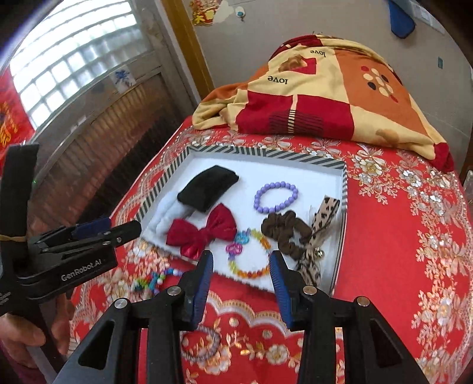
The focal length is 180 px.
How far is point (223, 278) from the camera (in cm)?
23.8
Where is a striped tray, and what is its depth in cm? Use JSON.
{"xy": [317, 176], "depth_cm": 29.6}
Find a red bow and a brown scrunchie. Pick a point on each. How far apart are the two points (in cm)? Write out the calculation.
Red bow: at (183, 234), depth: about 26.3 cm
Brown scrunchie: at (278, 227), depth: about 24.4 cm
Gap in the image plane: about 13.8 cm
Depth gap = 26.3 - 24.4 = 1.9 cm
Straight-line distance = sqrt(gap in the image plane^2 + depth gap^2) = sqrt(13.8^2 + 1.9^2) = 13.9 cm
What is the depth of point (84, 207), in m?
0.383
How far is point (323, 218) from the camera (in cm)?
21.8
